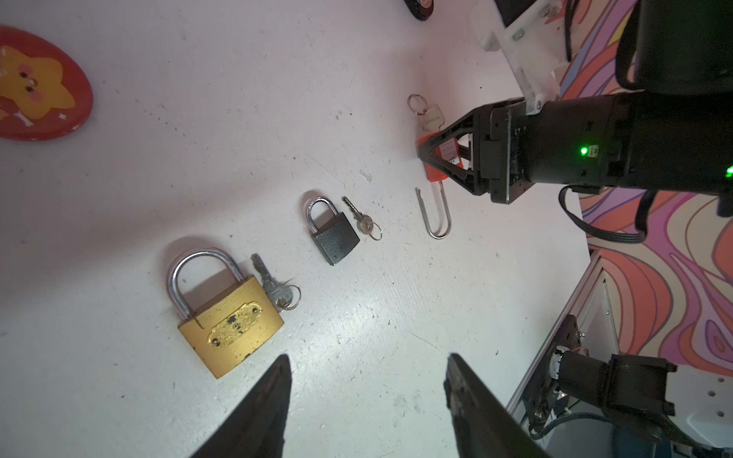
**Question:** A person stands across from the camera looking straight at it. To that person, is the steel shackle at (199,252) on the right or left side of the key at (365,224)?
**Answer:** right

**Question:** If I'm looking into the lens and want the steel shackle moved next to the small black padlock at (337,239), do I move it to my right or left?
**Answer:** left

**Question:** Asked to hand over the left-hand one of the two as seen in the picture, which would you give, the key at (365,224) or the brass padlock at (230,326)?
**Answer:** the brass padlock

**Question:** Does the steel shackle fail to be nearer the lens than the key at (365,224)?
**Answer:** no

